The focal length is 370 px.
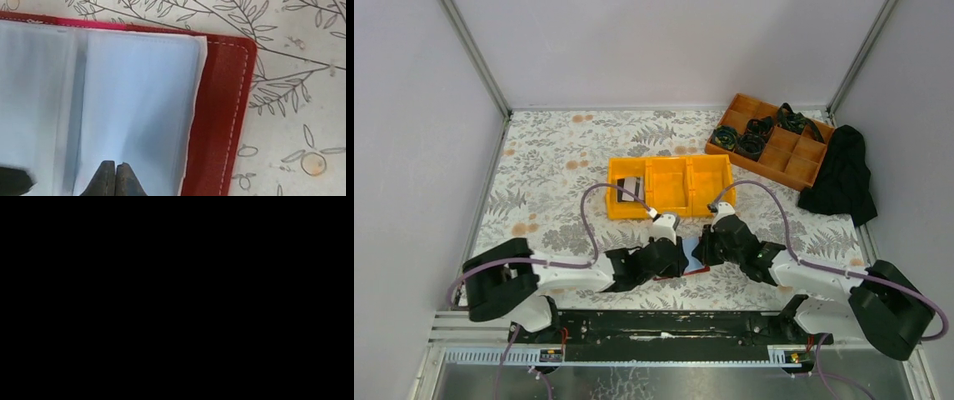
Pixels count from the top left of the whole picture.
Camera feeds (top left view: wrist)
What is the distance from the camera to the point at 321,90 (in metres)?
0.153

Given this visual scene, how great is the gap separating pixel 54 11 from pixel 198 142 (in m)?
0.101

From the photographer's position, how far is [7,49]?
0.189 m

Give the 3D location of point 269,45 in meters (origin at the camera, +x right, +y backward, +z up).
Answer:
(0.038, -0.159, 0.021)

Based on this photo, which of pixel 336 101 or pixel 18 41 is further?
pixel 18 41

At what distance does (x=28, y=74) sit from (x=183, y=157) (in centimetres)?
9.2

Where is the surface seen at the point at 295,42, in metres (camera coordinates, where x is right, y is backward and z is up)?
(0.047, -0.156, 0.021)

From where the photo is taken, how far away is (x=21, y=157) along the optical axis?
192 millimetres

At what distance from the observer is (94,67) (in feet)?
0.587

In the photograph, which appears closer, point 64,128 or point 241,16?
point 241,16

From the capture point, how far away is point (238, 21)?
0.162 metres

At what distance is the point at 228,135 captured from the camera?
16.5 centimetres

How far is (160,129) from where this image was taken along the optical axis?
0.558 ft

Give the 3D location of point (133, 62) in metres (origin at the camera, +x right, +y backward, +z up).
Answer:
(-0.019, -0.171, 0.016)

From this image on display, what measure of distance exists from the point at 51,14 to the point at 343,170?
15.4 cm

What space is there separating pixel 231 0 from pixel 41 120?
110 millimetres

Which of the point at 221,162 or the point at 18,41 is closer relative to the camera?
the point at 221,162

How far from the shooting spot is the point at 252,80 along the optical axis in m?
0.161

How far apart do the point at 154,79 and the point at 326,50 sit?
6.9cm

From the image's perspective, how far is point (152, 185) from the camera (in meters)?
0.174

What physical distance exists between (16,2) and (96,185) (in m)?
0.135
